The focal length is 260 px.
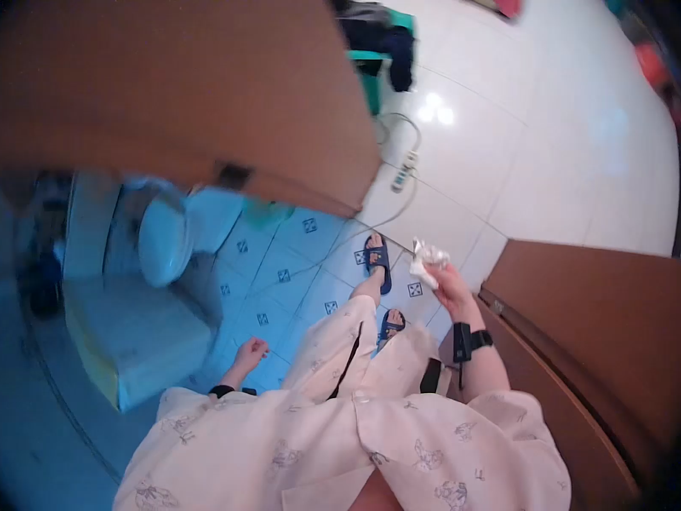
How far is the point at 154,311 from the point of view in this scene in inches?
56.42

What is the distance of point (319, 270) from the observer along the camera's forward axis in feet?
4.17

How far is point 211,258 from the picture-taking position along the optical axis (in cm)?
141.1

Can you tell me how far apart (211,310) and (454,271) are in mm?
1423

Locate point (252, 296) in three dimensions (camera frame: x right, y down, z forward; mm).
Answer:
(-480, 223, 1358)

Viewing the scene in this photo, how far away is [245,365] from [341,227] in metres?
0.82

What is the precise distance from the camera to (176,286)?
4.779 ft

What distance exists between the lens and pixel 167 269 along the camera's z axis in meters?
1.16

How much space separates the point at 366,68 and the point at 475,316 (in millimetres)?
922

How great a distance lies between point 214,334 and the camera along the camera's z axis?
4.569ft

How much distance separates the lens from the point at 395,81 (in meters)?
0.77

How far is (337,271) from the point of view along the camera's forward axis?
1.25m

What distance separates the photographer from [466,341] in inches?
15.83

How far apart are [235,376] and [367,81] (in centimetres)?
112.9

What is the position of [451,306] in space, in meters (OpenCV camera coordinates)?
(0.223, 0.101, 0.484)

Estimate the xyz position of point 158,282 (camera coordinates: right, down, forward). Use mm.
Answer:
(-1064, 162, 1258)
